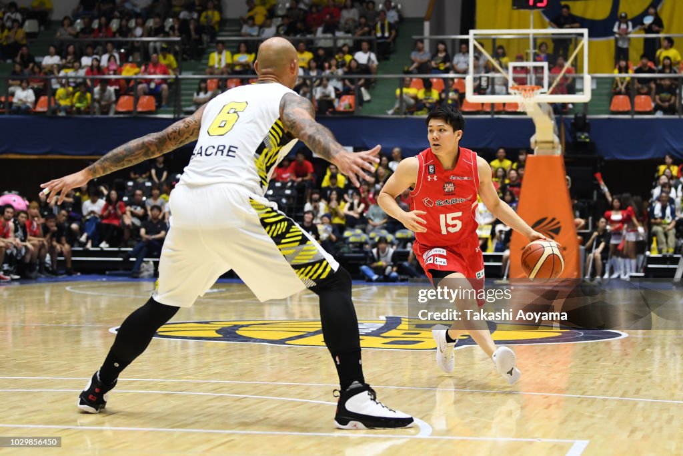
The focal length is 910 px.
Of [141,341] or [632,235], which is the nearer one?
[141,341]

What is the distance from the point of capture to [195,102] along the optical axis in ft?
69.6

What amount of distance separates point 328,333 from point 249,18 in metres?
20.9

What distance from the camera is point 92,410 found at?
5.12m

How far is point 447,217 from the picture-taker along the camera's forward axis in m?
6.63

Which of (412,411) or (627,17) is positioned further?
(627,17)

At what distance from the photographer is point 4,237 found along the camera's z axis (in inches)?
688

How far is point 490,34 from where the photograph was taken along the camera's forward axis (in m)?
16.1

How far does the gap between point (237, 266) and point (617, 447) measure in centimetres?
211

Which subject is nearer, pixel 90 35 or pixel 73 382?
pixel 73 382

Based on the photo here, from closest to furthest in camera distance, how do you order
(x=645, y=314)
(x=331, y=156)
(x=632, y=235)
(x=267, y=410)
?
1. (x=331, y=156)
2. (x=267, y=410)
3. (x=645, y=314)
4. (x=632, y=235)

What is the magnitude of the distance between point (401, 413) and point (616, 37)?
710 inches

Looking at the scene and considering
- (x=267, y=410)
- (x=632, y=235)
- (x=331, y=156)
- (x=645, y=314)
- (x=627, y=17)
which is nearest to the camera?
(x=331, y=156)

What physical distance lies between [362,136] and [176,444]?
15677 mm

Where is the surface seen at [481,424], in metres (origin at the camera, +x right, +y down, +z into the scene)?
(0.76, 1.07, 4.95)

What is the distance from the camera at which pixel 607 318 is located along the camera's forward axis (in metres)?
11.2

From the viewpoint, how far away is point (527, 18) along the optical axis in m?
23.3

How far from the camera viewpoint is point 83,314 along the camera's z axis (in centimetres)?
1128

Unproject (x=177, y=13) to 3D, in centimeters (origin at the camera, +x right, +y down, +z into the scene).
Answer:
(-452, -590, 2498)

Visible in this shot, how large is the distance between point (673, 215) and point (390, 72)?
8050 mm

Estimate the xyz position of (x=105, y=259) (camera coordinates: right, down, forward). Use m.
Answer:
(-5.12, 0.68, 19.73)

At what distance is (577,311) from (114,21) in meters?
17.4

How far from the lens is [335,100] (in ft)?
66.7
